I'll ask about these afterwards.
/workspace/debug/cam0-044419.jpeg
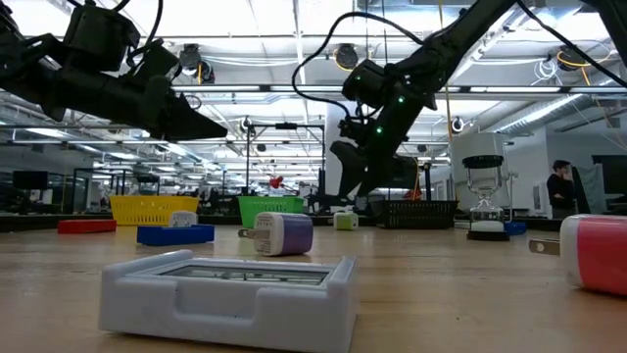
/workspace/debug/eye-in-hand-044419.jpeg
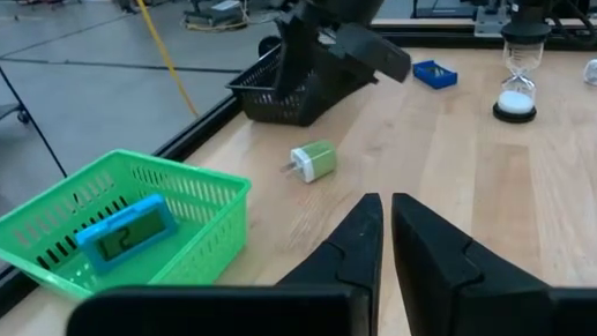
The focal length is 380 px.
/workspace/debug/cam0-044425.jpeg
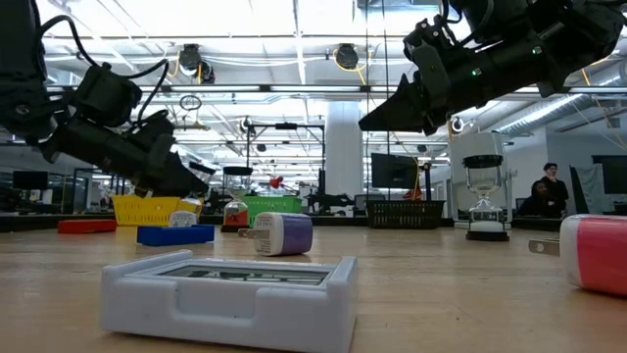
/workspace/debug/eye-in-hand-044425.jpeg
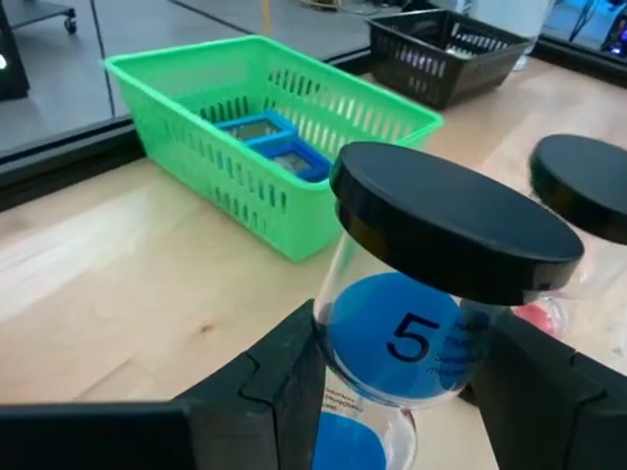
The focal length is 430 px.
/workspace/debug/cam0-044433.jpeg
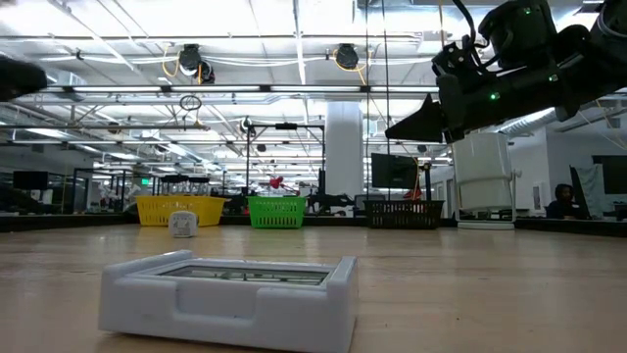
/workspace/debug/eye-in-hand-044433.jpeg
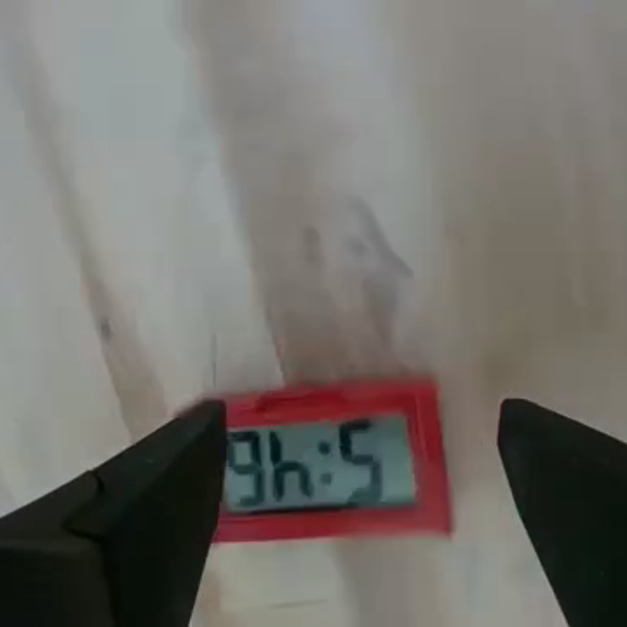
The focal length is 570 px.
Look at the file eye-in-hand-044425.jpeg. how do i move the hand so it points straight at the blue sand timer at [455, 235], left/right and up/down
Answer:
Right 0.5 cm and up 3.5 cm.
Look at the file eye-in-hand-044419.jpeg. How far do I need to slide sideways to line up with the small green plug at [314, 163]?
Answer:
Left 4.2 cm.
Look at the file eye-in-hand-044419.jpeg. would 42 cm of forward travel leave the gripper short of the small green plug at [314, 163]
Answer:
No.
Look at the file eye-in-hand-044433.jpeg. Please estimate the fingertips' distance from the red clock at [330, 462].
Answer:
3.3 cm.
